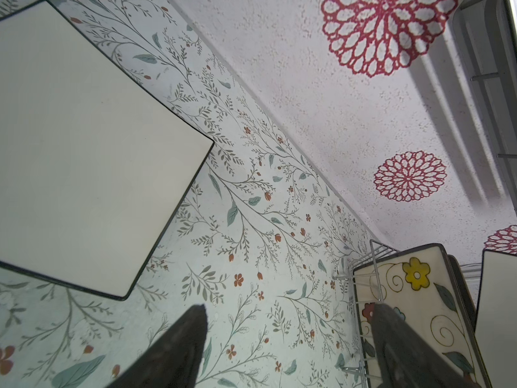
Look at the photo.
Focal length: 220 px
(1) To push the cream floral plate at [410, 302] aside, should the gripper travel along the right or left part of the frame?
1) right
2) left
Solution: 1
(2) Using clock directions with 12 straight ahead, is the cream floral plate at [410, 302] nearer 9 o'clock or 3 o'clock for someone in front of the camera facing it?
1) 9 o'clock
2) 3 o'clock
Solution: 1
